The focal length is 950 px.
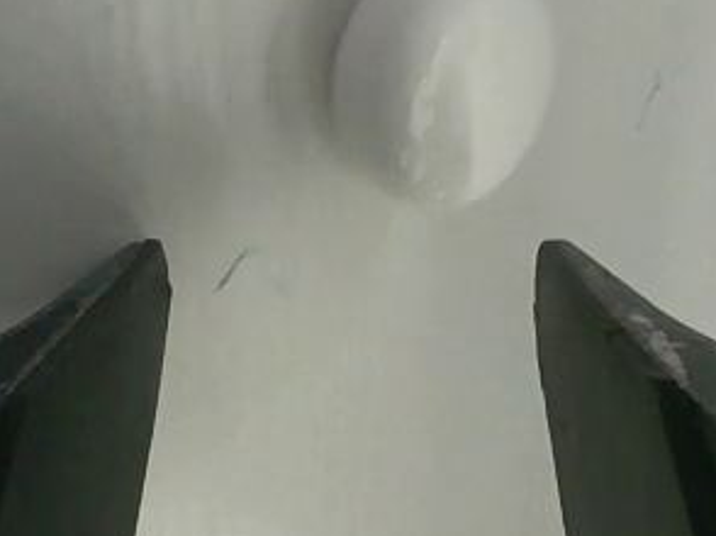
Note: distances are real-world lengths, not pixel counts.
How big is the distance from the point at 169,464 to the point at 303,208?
49 millimetres

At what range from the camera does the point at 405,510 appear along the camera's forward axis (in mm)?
225

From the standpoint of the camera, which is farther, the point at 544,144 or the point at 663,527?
the point at 544,144

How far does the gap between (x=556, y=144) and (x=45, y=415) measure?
0.505 feet

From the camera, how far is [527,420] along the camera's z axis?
25.2 cm

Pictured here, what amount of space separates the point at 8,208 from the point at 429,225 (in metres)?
0.091

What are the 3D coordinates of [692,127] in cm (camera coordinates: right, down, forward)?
(9.5, -4.0, 26.5)

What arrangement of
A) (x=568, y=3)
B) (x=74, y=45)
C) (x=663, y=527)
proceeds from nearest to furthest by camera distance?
(x=663, y=527) < (x=74, y=45) < (x=568, y=3)

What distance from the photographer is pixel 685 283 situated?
295 mm

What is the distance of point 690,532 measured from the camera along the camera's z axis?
0.281 feet

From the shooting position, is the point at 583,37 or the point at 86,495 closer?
the point at 86,495

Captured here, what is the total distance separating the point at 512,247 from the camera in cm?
22.0

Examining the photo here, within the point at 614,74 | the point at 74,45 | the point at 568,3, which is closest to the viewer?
the point at 74,45

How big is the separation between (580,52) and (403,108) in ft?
0.214

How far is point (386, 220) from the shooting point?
185mm

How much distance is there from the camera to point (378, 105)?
167mm

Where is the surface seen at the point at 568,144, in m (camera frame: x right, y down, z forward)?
(0.050, -0.029, 0.222)

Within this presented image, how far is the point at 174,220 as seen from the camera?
5.91 inches

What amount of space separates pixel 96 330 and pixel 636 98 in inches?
6.68

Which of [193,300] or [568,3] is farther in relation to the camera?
[568,3]

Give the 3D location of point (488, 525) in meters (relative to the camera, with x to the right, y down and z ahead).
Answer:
(0.034, 0.065, 0.255)

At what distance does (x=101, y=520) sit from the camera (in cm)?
11.2
